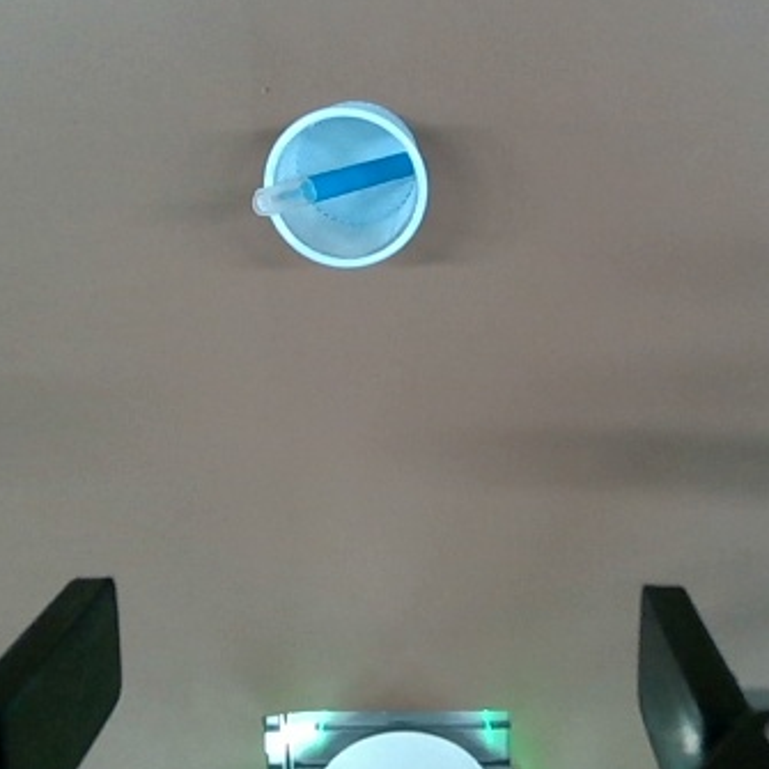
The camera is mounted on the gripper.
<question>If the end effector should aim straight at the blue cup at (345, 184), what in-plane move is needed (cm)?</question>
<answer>left: 4.5cm / up: 7.5cm</answer>
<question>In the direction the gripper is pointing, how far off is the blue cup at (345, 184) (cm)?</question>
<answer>37.4cm</answer>
